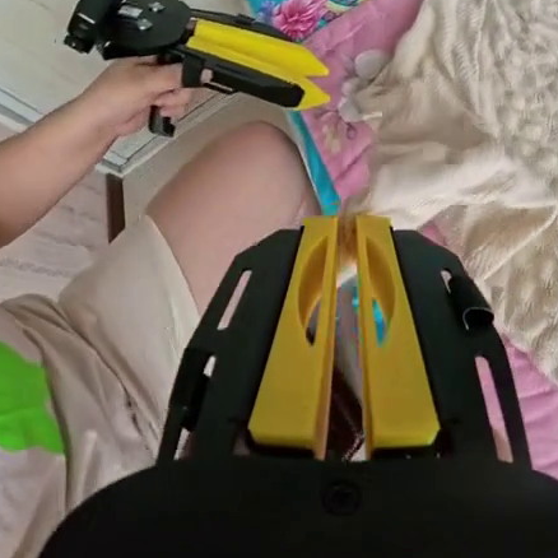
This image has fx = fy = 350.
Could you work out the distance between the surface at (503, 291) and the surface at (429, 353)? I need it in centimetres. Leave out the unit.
28.8
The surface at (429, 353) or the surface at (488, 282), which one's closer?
surface at (429, 353)
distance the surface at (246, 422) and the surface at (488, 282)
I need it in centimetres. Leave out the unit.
31.4
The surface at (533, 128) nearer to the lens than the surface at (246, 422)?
No.
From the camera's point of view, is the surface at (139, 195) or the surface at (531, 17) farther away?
surface at (139, 195)
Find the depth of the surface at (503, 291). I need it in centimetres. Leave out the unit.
29.6
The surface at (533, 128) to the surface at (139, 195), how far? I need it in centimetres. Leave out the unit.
152.3
